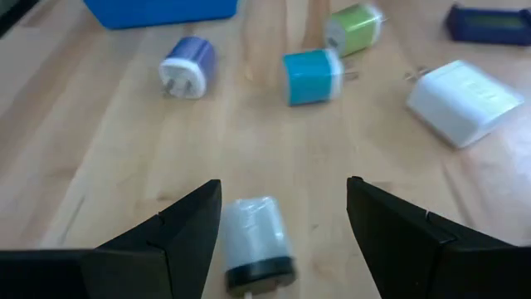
1. Teleop here, how wide is the purple block @ [187, 67] so I can set the jaws?
3.8 centimetres
2. Which is at less depth: the green block @ [353, 26] or the small white plug block @ [258, 241]?
the small white plug block
3. What's the grasp width for the teal block @ [311, 75]?
3.7 centimetres
